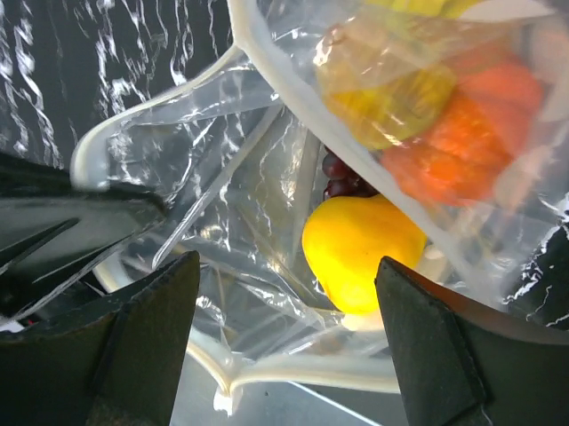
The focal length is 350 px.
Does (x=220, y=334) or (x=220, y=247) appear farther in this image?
(x=220, y=334)

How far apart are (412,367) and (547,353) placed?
5.8 cm

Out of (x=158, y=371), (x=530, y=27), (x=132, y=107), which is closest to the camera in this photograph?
(x=158, y=371)

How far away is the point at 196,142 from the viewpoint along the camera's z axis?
36.1 centimetres

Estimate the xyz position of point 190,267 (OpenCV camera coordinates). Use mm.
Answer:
(-37, 19, 133)

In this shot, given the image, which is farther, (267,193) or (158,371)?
(267,193)

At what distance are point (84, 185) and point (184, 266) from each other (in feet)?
0.20

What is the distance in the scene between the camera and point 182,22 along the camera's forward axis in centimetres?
30.8

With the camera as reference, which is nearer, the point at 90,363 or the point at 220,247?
the point at 90,363

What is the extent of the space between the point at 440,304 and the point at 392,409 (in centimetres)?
40.6

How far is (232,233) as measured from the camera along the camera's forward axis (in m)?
0.40

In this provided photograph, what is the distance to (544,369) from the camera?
0.159ft

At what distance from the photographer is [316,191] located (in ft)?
1.09

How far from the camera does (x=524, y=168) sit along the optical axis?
254 mm

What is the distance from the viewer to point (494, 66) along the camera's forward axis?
0.22 meters

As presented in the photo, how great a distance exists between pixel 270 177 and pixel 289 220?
0.05 metres

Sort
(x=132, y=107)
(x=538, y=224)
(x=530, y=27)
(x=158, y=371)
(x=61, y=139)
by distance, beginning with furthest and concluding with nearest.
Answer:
(x=61, y=139) > (x=132, y=107) > (x=538, y=224) > (x=530, y=27) > (x=158, y=371)

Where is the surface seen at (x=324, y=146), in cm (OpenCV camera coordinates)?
(3.2, -6.2, 31.0)

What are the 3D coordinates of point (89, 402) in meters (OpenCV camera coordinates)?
(-0.039, 0.037, 0.068)

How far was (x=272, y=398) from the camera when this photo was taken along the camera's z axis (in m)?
0.51

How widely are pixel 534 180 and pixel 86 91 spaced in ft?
1.46

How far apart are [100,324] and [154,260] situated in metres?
0.41

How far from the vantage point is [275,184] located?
347mm
